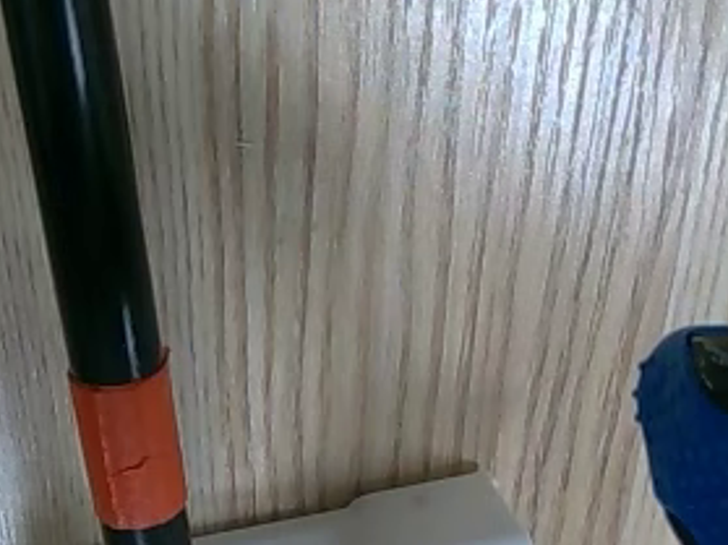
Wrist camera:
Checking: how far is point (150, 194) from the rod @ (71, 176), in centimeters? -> Close to 3.2 centimeters.
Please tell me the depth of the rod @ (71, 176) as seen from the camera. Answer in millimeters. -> It's about 111 millimeters away.
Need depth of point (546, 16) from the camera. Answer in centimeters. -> It's 15.1 centimeters away.
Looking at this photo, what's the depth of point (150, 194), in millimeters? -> Approximately 143 millimeters.
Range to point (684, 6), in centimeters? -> Looks like 15.7 centimeters.
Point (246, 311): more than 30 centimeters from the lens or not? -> no
